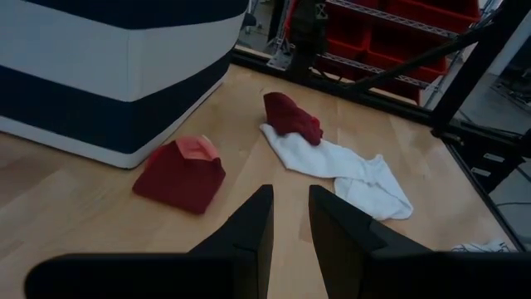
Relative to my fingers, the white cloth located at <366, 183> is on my right.
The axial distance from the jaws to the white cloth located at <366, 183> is 0.233 m.
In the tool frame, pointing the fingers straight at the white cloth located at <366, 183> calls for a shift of 0.124 m to the right and 0.111 m down.
